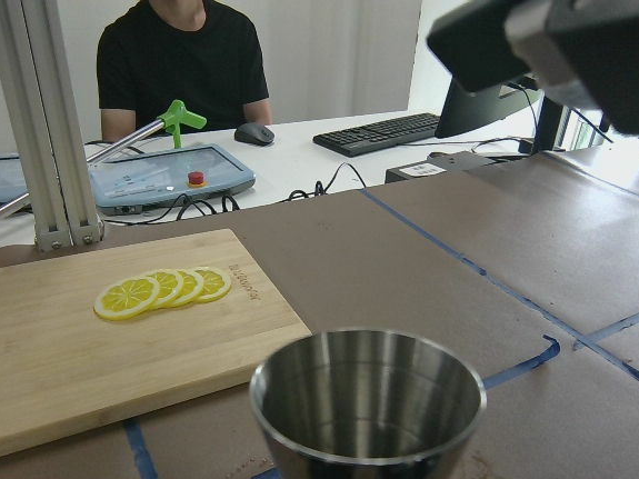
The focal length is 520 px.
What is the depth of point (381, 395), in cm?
15.6
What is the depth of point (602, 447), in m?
0.376
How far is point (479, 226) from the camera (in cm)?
69.1
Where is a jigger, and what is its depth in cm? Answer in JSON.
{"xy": [368, 413], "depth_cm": 15.7}
